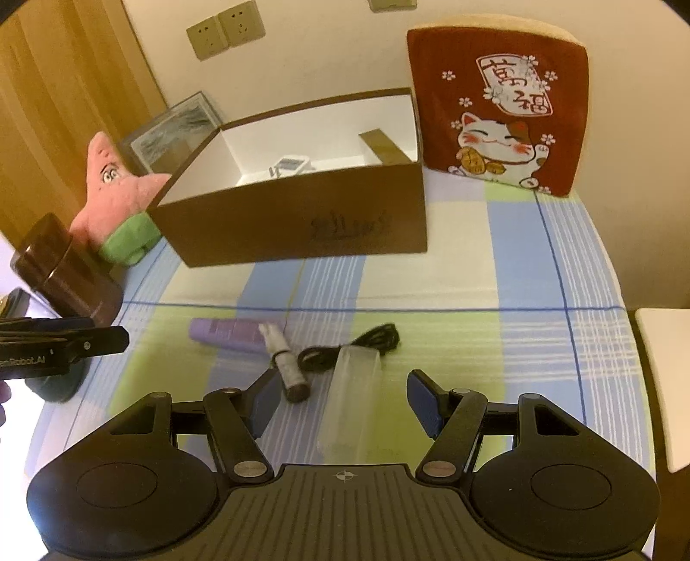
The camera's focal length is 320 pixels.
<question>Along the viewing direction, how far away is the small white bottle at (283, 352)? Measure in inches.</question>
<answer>11.7 in</answer>
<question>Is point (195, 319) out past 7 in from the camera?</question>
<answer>Yes</answer>
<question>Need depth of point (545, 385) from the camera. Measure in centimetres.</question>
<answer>23.7 cm</answer>
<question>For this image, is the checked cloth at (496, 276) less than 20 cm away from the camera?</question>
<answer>No</answer>
